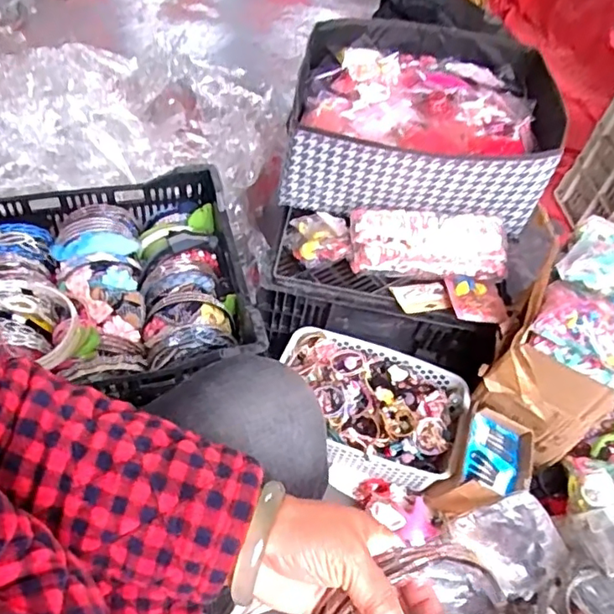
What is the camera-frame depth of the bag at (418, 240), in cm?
85.9
